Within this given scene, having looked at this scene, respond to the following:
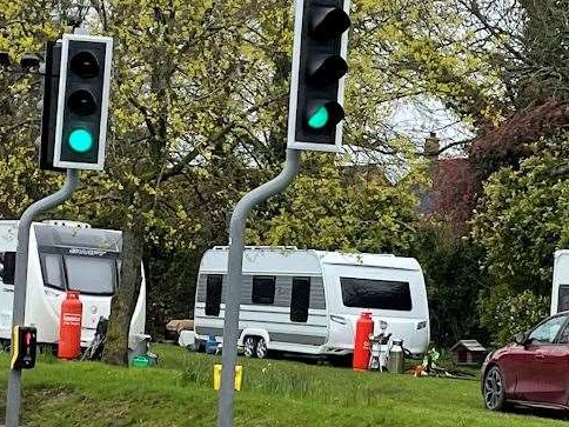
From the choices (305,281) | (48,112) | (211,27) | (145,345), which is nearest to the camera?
(48,112)

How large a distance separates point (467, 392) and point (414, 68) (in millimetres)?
5717

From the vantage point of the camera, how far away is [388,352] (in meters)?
36.4

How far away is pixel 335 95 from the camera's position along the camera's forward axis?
1254cm

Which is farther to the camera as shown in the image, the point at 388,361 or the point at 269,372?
the point at 388,361

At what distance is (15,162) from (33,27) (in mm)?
2212

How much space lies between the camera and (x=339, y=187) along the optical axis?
2733cm

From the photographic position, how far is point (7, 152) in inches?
1066

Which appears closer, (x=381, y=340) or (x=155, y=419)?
(x=155, y=419)

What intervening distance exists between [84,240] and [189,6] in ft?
40.8

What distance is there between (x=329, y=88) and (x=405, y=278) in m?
27.0

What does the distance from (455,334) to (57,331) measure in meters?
12.4

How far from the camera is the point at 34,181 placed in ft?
88.8

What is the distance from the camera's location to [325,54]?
41.1 feet

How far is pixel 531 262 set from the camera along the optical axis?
121 feet

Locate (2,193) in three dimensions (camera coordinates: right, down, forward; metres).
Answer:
(-4.81, -0.34, 27.39)

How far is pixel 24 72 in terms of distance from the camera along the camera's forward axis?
26.1 m

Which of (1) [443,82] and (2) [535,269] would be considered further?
(2) [535,269]

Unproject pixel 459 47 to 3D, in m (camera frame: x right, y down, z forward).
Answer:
(3.14, -2.97, 28.54)

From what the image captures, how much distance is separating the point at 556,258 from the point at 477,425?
1182cm

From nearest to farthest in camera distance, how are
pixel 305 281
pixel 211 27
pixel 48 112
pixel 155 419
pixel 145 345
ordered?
pixel 48 112 < pixel 155 419 < pixel 211 27 < pixel 145 345 < pixel 305 281

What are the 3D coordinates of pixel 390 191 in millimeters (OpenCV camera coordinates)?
(1893, -397, 28200)

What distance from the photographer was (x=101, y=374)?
76.7 ft
